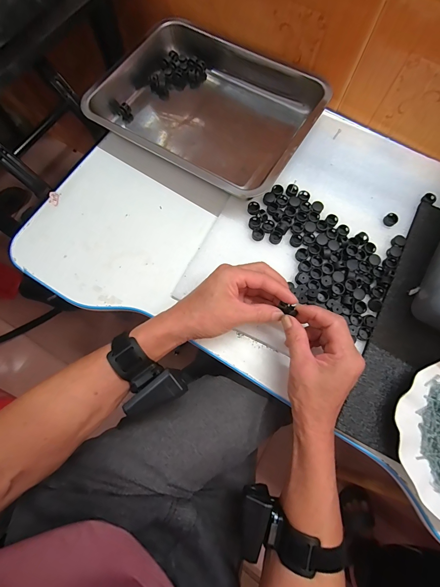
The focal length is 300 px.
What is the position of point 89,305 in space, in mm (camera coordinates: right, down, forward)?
(-174, 15, 394)

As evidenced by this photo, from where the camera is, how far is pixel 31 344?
1.055 metres

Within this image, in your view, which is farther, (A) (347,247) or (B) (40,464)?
(A) (347,247)

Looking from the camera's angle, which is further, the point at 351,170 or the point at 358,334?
the point at 351,170

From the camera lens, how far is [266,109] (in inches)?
19.04

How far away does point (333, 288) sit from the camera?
38.2 centimetres

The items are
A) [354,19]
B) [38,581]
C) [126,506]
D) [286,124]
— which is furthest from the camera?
[286,124]

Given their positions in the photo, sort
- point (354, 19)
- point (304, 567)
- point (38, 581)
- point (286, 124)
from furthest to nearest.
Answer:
1. point (286, 124)
2. point (354, 19)
3. point (304, 567)
4. point (38, 581)

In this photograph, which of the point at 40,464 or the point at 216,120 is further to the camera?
the point at 216,120

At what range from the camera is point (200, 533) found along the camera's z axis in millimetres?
353

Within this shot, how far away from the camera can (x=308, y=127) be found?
0.406 meters

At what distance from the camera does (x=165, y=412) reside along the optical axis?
39.6 cm

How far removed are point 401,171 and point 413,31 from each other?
167mm

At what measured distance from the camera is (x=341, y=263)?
39.7 cm

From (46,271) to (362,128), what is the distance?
52.3cm

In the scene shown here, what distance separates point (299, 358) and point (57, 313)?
100.7 centimetres

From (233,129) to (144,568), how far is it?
59.4 centimetres

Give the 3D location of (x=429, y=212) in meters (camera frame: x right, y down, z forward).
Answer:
(0.303, -0.118, 0.428)

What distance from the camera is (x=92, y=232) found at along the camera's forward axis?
0.426 metres

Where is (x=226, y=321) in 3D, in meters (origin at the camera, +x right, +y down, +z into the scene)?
(0.007, 0.031, 0.326)

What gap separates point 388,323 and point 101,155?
0.484 m

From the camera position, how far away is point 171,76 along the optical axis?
1.632 ft

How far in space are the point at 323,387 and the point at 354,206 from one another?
10.89 inches
